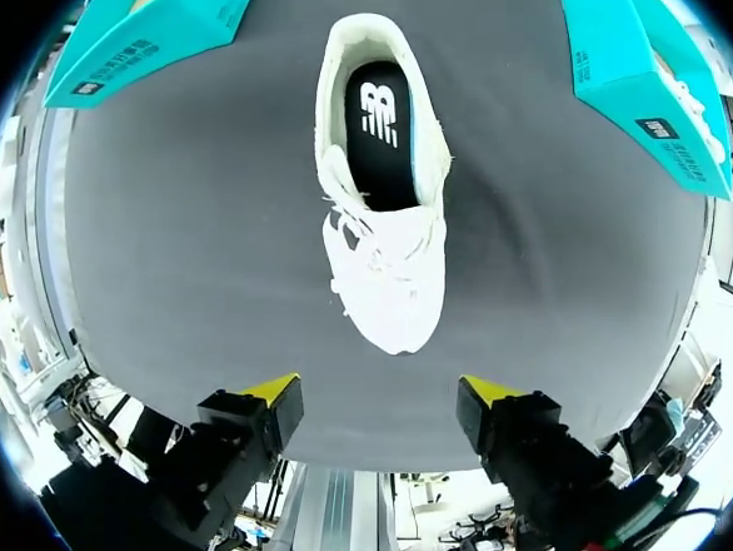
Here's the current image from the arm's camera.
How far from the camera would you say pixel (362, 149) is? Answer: 21 cm
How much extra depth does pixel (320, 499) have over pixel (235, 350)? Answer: 20 cm
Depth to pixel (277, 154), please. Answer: 24 cm
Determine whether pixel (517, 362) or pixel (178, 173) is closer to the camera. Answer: Pixel (178, 173)
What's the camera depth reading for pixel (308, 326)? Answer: 30 cm
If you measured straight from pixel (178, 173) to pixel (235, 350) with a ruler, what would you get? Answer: 24 cm
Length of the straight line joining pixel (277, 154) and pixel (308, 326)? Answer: 19 cm
